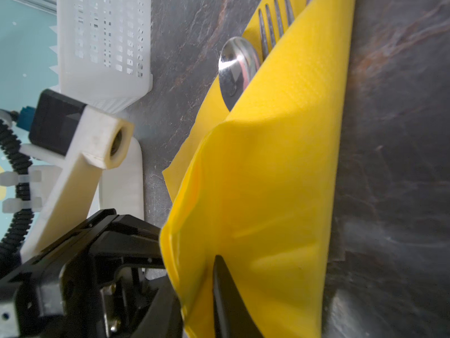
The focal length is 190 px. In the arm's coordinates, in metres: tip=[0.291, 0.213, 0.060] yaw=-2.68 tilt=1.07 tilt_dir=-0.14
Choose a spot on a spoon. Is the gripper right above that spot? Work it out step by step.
Spoon: pixel (238, 60)
Spot straight below the gripper: (259, 248)
Error right in the picture ≈ 0.002 m
Error up in the picture ≈ 0.108 m
Picture right, in the arm's axes = (cos(yaw), sin(yaw)) = (cos(-2.68), sin(-2.68)) = (-0.895, -0.445)
Picture up, in the arm's axes = (-sin(yaw), cos(yaw)) = (0.445, -0.895)
Move = error right * picture right + error up * picture up = 0.002 * (-0.895, -0.445) + 0.108 * (0.445, -0.895) = (0.046, -0.098) m
New position = tip + move = (0.291, 0.213) + (0.046, -0.098) = (0.337, 0.115) m
Distance to move = sqrt(0.046^2 + (-0.098)^2) = 0.108 m
Lined up (within 0.02 m)? 0.108 >= 0.02, so no
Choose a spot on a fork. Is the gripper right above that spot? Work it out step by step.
Fork: pixel (264, 35)
Spot straight below the gripper: (259, 248)
Error right in the picture ≈ 0.012 m
Error up in the picture ≈ 0.123 m
Picture right, in the arm's axes = (cos(yaw), sin(yaw)) = (cos(-2.68), sin(-2.68)) = (-0.895, -0.445)
Picture up, in the arm's axes = (-sin(yaw), cos(yaw)) = (0.445, -0.895)
Move = error right * picture right + error up * picture up = 0.012 * (-0.895, -0.445) + 0.123 * (0.445, -0.895) = (0.044, -0.115) m
New position = tip + move = (0.291, 0.213) + (0.044, -0.115) = (0.335, 0.098) m
Distance to move = sqrt(0.044^2 + (-0.115)^2) = 0.123 m
Lined up (within 0.02 m)? 0.123 >= 0.02, so no
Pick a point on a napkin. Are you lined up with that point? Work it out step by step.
Napkin: pixel (277, 241)
Spot straight below the gripper: (259, 248)
Error right in the picture ≈ 0.023 m
Error up in the picture ≈ 0.013 m
Picture right, in the arm's axes = (cos(yaw), sin(yaw)) = (cos(-2.68), sin(-2.68)) = (-0.895, -0.445)
Picture up, in the arm's axes = (-sin(yaw), cos(yaw)) = (0.445, -0.895)
Move = error right * picture right + error up * picture up = 0.023 * (-0.895, -0.445) + 0.013 * (0.445, -0.895) = (-0.015, -0.022) m
New position = tip + move = (0.291, 0.213) + (-0.015, -0.022) = (0.276, 0.191) m
Distance to move = sqrt((-0.015)^2 + (-0.022)^2) = 0.027 m
Lined up (within 0.02 m)? 0.027 >= 0.02, so no
